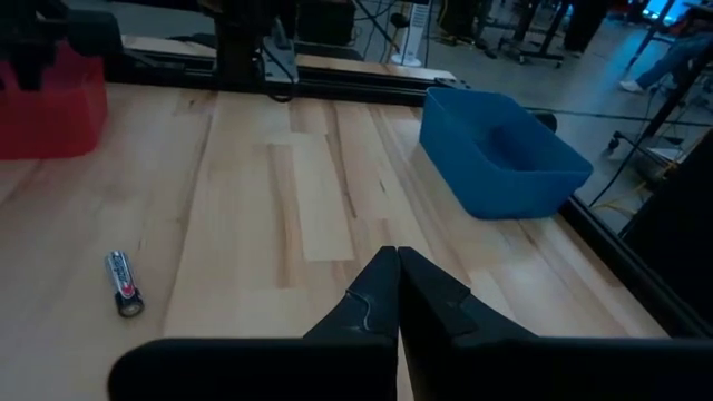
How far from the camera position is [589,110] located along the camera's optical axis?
316.5cm

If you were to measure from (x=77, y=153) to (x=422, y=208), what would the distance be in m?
0.33

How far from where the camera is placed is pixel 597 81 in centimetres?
390.9

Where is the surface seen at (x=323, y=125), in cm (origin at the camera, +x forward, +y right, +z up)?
(46.5, -4.6, 10.0)

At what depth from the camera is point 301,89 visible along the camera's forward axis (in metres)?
0.51

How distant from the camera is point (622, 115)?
10.508 feet

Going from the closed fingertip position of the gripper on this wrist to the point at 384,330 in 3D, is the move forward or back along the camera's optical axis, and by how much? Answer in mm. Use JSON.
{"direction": "back", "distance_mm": 49}

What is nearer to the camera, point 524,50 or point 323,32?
point 323,32

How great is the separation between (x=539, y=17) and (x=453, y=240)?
5.03 meters

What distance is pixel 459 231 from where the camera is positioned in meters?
0.35

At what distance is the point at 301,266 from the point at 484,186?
7.47 inches

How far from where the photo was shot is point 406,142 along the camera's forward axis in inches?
18.51

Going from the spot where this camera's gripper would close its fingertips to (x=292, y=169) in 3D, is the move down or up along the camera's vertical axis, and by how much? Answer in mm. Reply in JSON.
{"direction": "up", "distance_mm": 53}

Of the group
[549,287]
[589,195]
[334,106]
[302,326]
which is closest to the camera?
[302,326]

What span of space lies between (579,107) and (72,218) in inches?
146.52

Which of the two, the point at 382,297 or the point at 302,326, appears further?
the point at 302,326

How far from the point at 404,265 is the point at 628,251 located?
0.36 meters

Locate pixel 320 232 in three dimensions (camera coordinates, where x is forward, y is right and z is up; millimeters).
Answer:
(316, -34, -26)

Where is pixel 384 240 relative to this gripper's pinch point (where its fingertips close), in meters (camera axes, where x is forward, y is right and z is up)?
(0.214, 0.012, -0.015)

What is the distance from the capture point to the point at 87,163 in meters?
0.33

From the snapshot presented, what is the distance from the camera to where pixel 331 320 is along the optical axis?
64 mm

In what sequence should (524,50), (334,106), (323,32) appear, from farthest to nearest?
(524,50), (323,32), (334,106)

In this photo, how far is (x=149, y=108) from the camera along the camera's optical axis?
1.384 feet

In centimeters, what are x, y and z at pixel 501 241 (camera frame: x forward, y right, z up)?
(34.8, 13.7, -3.7)

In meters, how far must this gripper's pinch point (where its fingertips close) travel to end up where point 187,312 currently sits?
0.19

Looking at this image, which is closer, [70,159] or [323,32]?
[70,159]

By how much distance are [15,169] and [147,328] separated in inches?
8.39
